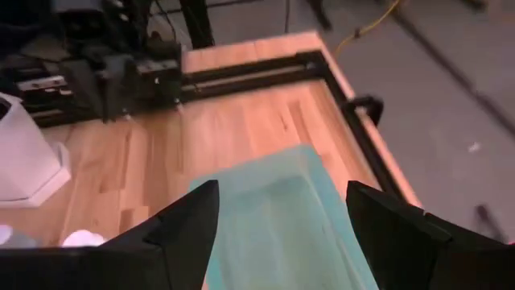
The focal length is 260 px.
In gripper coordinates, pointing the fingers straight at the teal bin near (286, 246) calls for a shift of 2.3 cm right and 20.5 cm down.
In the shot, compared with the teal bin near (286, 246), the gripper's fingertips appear higher.
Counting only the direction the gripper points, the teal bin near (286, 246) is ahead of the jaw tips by 19.7 cm.
